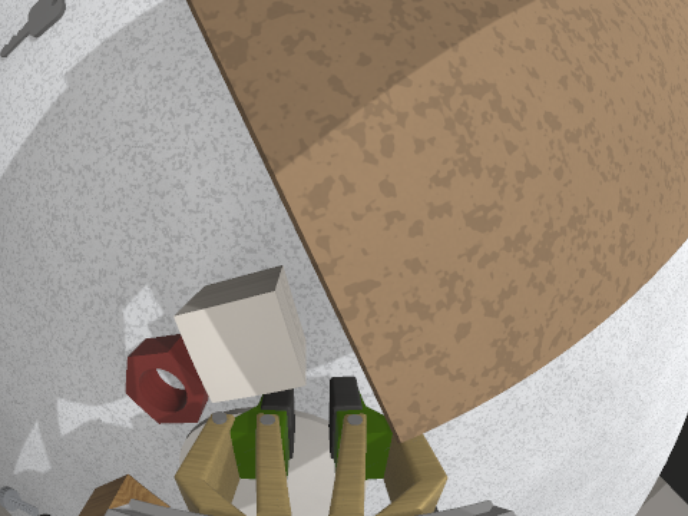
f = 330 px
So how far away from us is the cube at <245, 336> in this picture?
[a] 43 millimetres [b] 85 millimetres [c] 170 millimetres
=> b
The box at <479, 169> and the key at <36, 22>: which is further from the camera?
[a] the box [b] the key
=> b
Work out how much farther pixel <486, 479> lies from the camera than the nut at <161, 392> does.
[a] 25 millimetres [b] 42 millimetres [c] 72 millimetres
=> b
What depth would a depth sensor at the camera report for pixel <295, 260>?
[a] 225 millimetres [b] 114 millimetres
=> b
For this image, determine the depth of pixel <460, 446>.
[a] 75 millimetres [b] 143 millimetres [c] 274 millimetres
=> b
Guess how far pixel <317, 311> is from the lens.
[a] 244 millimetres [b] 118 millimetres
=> b
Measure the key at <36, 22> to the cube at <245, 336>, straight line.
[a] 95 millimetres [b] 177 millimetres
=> b
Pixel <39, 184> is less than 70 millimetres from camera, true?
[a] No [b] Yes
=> a
